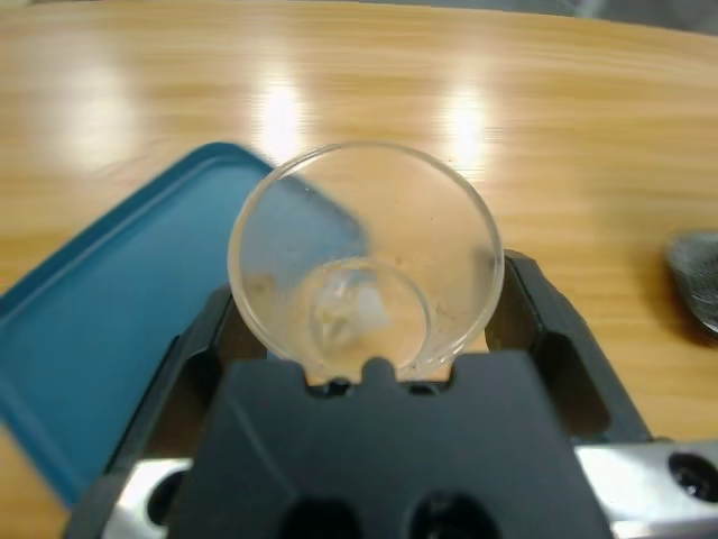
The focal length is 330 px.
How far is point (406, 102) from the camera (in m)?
0.315
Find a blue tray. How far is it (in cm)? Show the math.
Position in the image: (102, 338)
Edge pixels: (16, 436), (207, 146)
Size in the image = √((207 − 16)² + (436 − 146)²) = 347 px
Actual size ≈ 23.0 cm
Depth = focal length × actual size ÷ size in the image = 330 × 23.0 ÷ 347 = 21.9 cm
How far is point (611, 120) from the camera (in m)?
0.322
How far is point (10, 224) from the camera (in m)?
0.244
